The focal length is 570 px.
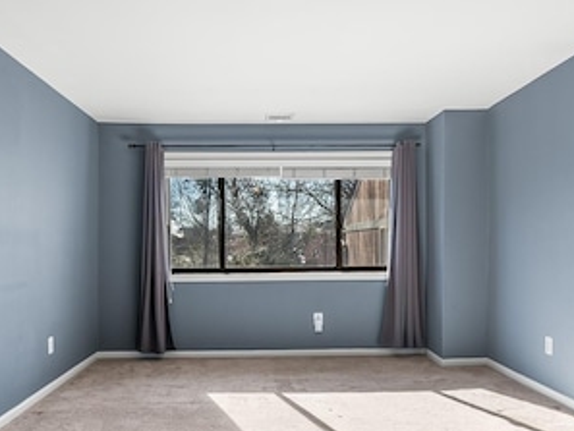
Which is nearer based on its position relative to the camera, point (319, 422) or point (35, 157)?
point (319, 422)

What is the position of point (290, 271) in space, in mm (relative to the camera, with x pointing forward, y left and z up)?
(5669, -40, -569)

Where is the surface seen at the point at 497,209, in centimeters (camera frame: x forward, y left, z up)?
(490, -180, 4)

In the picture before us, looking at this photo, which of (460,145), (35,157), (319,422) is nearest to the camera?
(319,422)

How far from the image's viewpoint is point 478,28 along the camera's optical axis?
3.27m

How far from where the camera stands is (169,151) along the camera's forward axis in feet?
18.1

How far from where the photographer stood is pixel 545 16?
313cm

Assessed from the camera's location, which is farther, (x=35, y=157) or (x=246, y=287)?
(x=246, y=287)

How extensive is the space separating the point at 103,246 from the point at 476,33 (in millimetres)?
3733

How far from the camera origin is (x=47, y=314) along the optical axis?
416cm

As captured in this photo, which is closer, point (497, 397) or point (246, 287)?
point (497, 397)

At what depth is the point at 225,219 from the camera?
5689 millimetres

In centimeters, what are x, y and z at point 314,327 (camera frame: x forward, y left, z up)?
(547, -26, -109)

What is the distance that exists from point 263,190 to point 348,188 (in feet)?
2.80

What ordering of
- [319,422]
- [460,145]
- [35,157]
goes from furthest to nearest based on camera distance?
[460,145] → [35,157] → [319,422]

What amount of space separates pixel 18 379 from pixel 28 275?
69cm

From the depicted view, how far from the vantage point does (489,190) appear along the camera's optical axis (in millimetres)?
5060

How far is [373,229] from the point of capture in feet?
18.7

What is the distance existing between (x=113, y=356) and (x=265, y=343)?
144 centimetres

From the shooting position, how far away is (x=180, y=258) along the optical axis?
562cm

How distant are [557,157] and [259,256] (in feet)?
9.39

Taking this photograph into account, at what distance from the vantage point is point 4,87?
3589 millimetres

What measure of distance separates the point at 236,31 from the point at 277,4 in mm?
419
